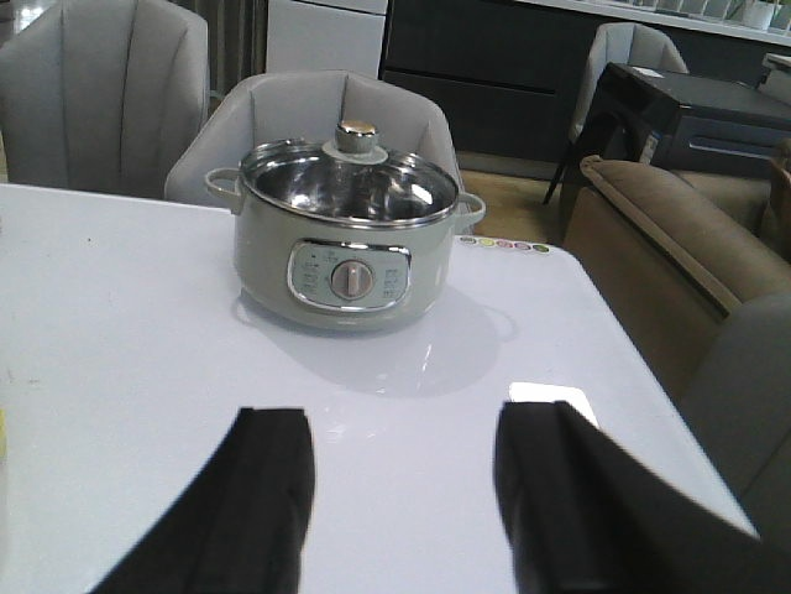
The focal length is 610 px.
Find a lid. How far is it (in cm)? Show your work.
Position in the image: (347, 182)
Edge pixels: (256, 148), (455, 201)
Size in the image = √((455 - 256)² + (201 - 148)²) = 206 px
Actual size ≈ 22.8 cm
Distance from the camera = focal length · actual size / size in the image = 610 · 22.8 / 206 = 67.5 cm
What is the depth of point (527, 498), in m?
0.086
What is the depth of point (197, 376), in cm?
56.4
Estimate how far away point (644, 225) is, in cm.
143.3
